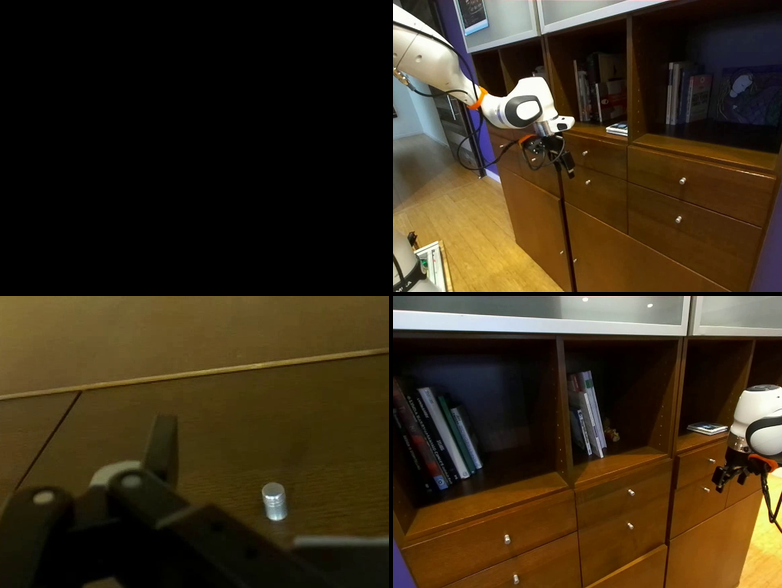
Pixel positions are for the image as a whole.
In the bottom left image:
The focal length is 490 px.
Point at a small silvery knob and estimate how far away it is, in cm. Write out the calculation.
Position in the image: (275, 503)
Opposite edges: (271, 482), (277, 521)
Size in the image = √((277 − 271)² + (521 − 482)²) = 39 px
Physical size ≈ 2.1 cm
Distance from the camera = focal length × physical size ÷ size in the image = 490 × 2.1 ÷ 39 = 26.4 cm
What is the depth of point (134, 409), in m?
0.39
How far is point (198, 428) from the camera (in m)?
0.35
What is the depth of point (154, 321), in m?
0.55
